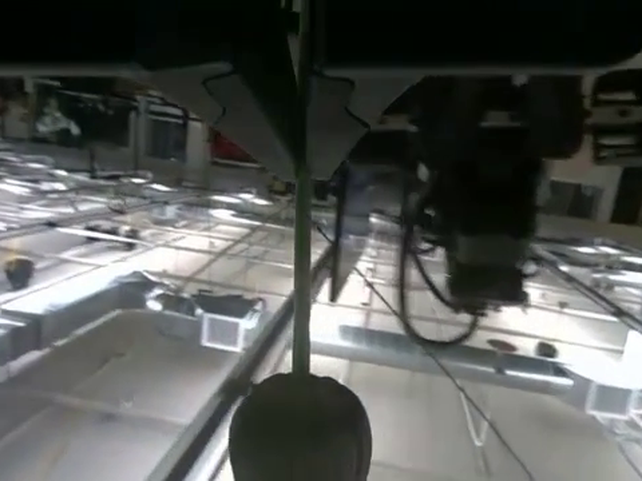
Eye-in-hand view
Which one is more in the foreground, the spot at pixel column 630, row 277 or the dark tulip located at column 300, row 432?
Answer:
That would be the dark tulip located at column 300, row 432.
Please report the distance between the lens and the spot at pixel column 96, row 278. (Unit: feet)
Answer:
I'd estimate 14.5 feet.
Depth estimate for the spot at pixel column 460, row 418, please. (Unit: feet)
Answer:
Roughly 11.1 feet from the viewpoint.
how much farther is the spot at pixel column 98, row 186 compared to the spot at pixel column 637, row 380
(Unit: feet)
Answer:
5.4 feet behind.
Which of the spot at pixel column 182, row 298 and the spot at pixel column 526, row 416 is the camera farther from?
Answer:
The spot at pixel column 182, row 298, it's more distant.
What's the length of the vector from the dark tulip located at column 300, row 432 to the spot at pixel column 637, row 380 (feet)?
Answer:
Approximately 14.9 feet.
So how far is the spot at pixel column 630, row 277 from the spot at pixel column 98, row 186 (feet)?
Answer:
20.0 feet or so.
